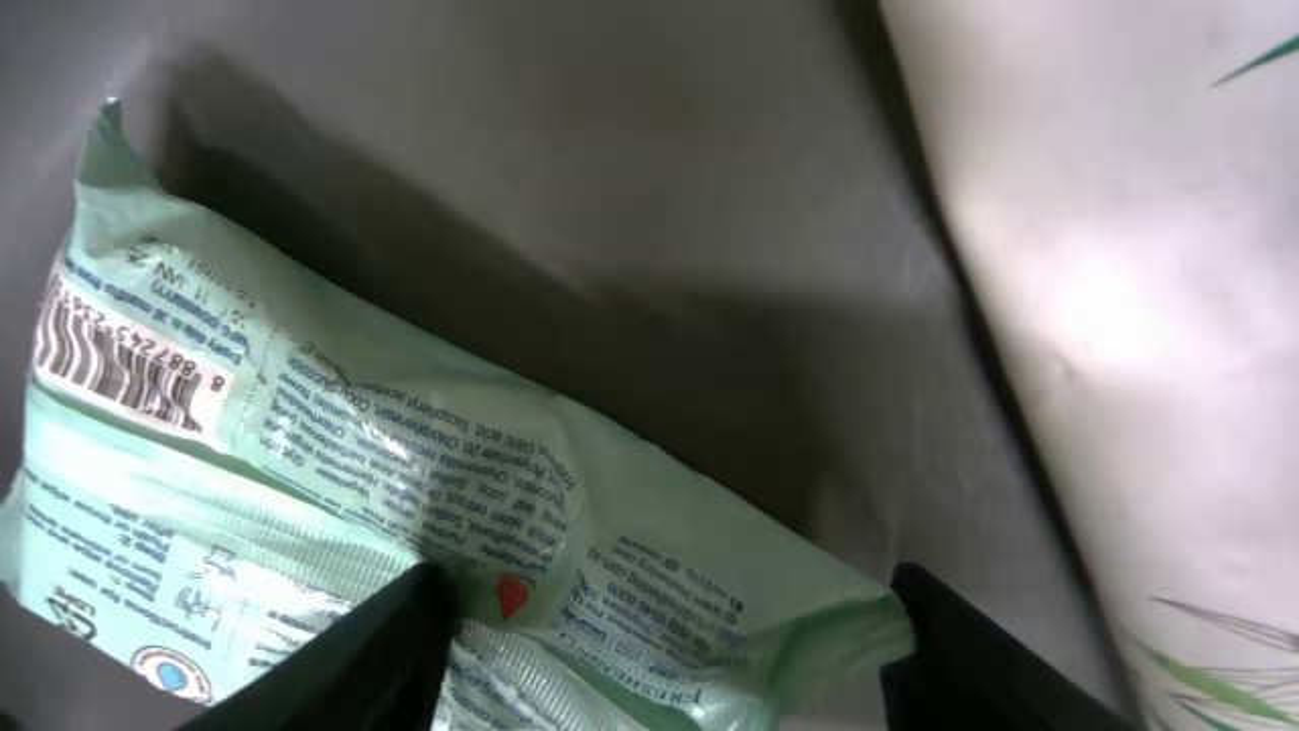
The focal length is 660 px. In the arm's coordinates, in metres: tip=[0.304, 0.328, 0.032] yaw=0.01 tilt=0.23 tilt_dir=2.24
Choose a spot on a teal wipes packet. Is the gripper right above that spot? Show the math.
Teal wipes packet: pixel (281, 449)
Going straight down, the gripper lands at: (645, 600)
Gap right in the picture ≈ -0.046 m
Gap up in the picture ≈ 0.025 m
Picture right, in the arm's axes = (cos(yaw), sin(yaw)) = (cos(0.01), sin(0.01)) = (1.000, 0.010)
Picture up, in the arm's axes = (-sin(yaw), cos(yaw)) = (-0.010, 1.000)
Move = gap right × picture right + gap up × picture up = -0.046 × (1.000, 0.010) + 0.025 × (-0.010, 1.000) = (-0.046, 0.025) m
Goal = tip + move = (0.304, 0.328) + (-0.046, 0.025) = (0.258, 0.353) m
Length of the move = √((-0.046)² + 0.025²) = 0.052 m
Lined up (within 0.02 m)? 0.052 ≥ 0.02, so no
